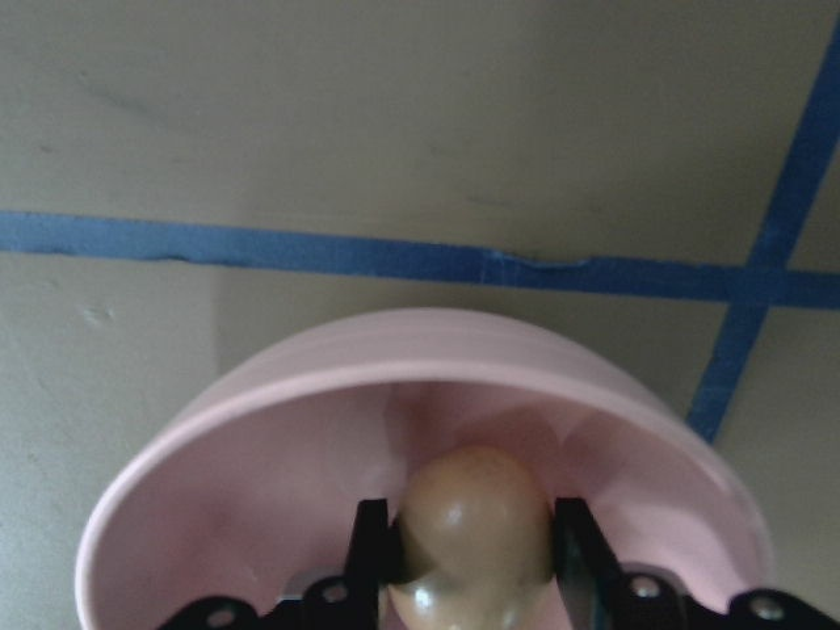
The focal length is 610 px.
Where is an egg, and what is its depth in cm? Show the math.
Location: (474, 517)
Edge pixels: (400, 538), (550, 538)
Span in pixels = 550 - 400 = 150 px
Physical span ≈ 3.5 cm
Depth = focal length · physical span / span in pixels = 610 · 3.5 / 150 = 14.2 cm
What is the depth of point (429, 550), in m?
0.136
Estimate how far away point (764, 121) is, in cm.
12.5
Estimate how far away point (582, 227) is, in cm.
13.6
